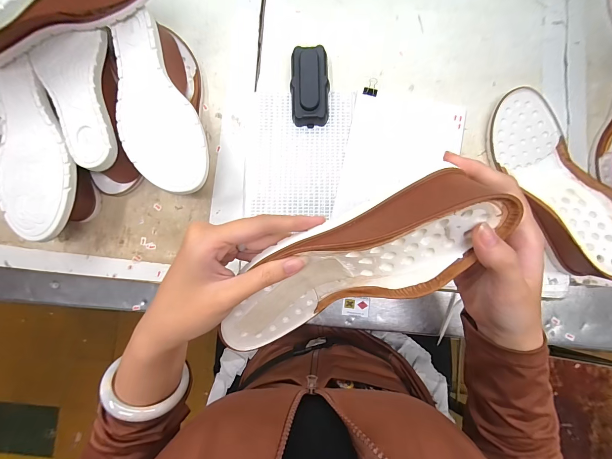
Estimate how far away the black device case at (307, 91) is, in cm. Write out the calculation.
Edge pixels: (310, 46), (310, 128)
True size: about 11.2 cm
Size in the image = 128 - 46 = 82 px
Focal length: about 280 px
Distance = focal length * true size / size in the image = 280 * 11.2 / 82 = 38.2 cm
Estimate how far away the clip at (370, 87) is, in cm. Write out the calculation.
Edge pixels: (374, 77), (374, 97)
True size: about 2.7 cm
Size in the image = 97 - 77 = 20 px
Distance = focal length * true size / size in the image = 280 * 2.7 / 20 = 37.8 cm
